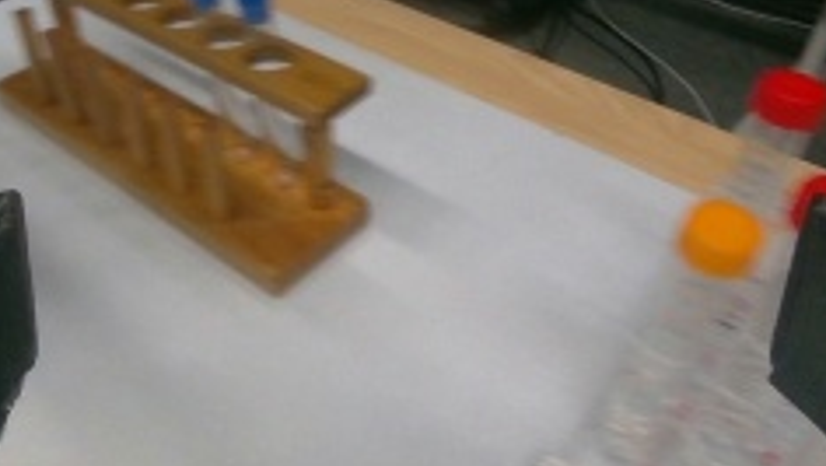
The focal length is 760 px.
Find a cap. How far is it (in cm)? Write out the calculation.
Location: (719, 240)
Endpoints: (721, 201), (721, 275)
Apparent span = 275 - 201 = 74 px
True span ≈ 2.1 cm
Depth = focal length × true span / apparent span = 760 × 2.1 / 74 = 21.6 cm
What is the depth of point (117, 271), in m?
0.360
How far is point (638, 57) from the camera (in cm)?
166.5
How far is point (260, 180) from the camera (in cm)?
38.5
